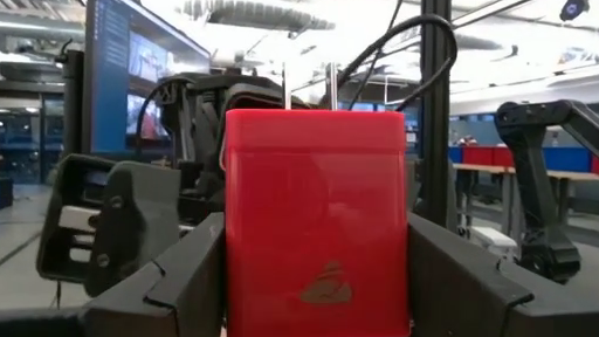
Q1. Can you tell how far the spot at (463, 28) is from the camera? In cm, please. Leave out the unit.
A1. 488.1

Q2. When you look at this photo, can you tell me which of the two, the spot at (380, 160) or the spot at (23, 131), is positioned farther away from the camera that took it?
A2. spot at (23, 131)

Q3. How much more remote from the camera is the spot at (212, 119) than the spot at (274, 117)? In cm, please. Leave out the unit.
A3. 17.5

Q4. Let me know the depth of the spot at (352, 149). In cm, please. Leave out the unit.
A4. 9.6

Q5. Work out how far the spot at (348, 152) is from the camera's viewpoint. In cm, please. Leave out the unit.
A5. 9.6

